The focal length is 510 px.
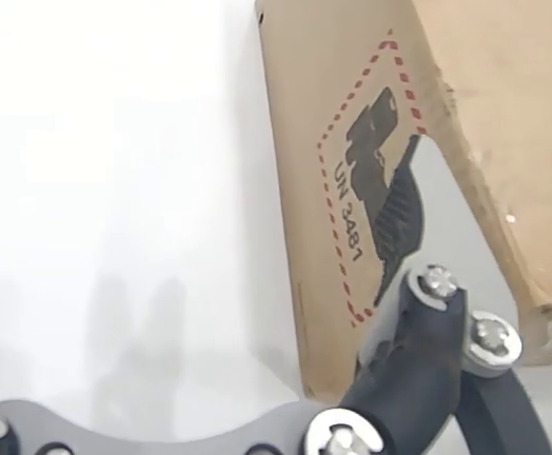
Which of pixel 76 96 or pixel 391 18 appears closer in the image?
pixel 391 18

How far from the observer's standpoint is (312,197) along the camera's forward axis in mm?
282

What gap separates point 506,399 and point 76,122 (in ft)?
0.92

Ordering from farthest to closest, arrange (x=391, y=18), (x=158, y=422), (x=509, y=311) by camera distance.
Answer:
(x=158, y=422)
(x=391, y=18)
(x=509, y=311)

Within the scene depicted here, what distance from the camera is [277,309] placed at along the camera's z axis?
302 millimetres

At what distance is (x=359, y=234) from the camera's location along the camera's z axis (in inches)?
9.07

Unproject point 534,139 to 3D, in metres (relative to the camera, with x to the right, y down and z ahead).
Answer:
(0.077, -0.027, 0.168)

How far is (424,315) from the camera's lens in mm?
90

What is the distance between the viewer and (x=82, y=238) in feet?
0.92

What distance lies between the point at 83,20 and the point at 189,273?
0.21m

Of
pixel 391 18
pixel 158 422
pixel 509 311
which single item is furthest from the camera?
pixel 158 422

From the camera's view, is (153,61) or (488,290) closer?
(488,290)

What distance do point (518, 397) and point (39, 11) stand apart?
1.202 feet

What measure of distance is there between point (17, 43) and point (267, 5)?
0.19 metres

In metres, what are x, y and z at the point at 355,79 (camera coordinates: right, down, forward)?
(0.037, -0.066, 0.233)

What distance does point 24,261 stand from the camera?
0.26 metres

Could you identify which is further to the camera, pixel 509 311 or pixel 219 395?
pixel 219 395

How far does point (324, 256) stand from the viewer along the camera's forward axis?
10.49 inches

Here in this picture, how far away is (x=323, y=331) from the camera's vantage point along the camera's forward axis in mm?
266

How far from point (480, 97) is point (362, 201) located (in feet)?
0.23

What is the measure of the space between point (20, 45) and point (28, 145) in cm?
8.6

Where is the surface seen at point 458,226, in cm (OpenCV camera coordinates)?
(3.5, -0.1, 10.8)

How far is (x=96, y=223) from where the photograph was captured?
0.28 m
